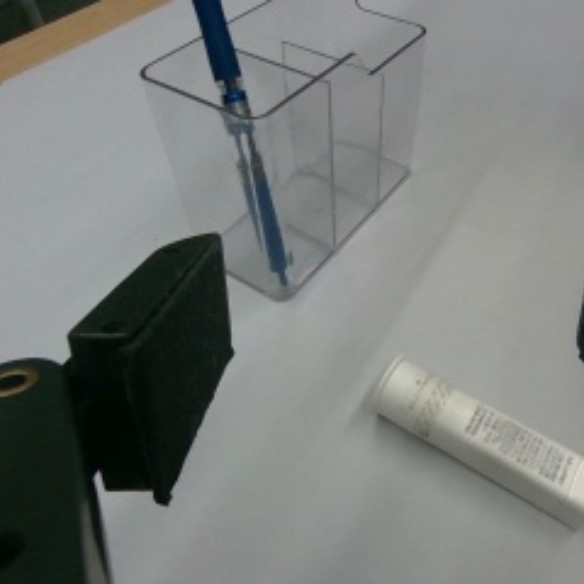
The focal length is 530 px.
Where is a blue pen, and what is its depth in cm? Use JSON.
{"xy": [222, 54], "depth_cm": 21.4}
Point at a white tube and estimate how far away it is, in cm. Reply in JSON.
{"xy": [519, 458], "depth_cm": 18.8}
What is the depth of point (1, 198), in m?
0.306
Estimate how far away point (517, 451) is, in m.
0.190
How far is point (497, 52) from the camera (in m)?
0.417
